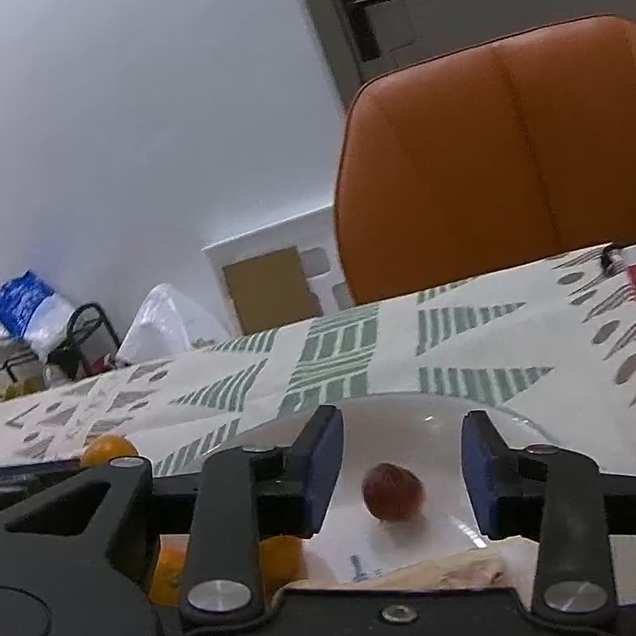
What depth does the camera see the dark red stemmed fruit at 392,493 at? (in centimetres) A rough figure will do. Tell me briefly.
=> Roughly 23 cm.
